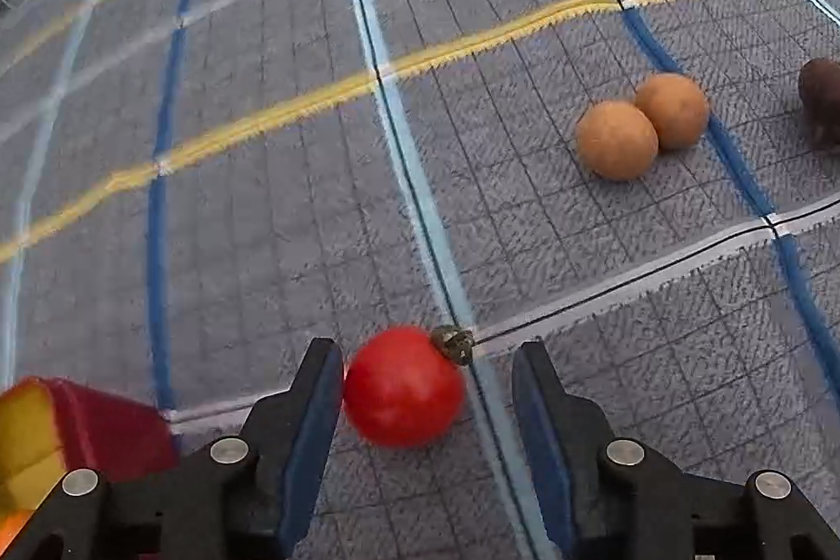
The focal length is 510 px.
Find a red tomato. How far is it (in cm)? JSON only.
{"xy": [403, 391], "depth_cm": 11.7}
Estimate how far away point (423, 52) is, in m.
0.198
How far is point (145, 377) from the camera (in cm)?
15.8
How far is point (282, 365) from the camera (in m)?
0.151
